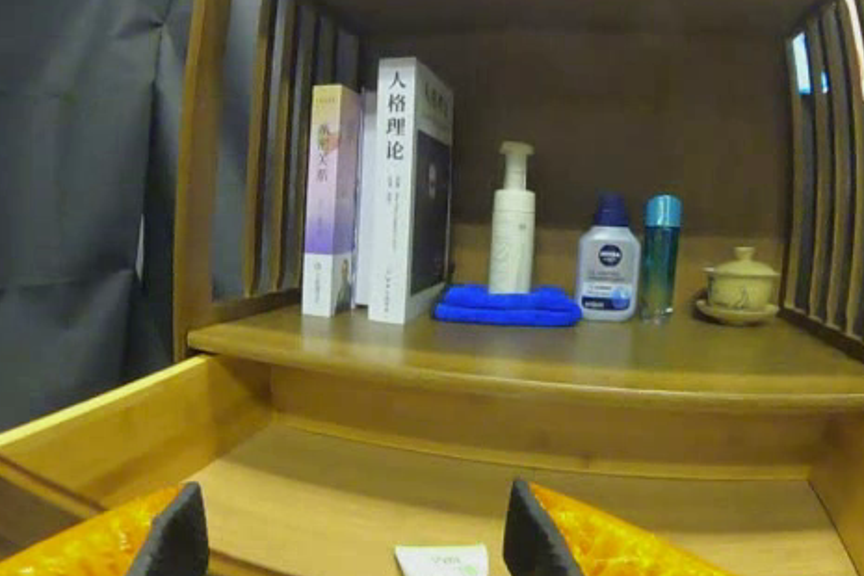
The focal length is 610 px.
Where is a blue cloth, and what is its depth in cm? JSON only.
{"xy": [469, 305], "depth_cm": 54.4}
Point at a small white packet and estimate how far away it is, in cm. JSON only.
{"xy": [443, 569], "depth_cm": 30.4}
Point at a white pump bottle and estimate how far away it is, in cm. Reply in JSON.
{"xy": [517, 203], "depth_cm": 59.3}
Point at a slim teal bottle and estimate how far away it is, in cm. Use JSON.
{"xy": [658, 281], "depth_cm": 55.9}
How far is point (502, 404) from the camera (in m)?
0.448
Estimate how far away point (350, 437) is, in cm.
50.5
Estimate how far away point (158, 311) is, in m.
0.953
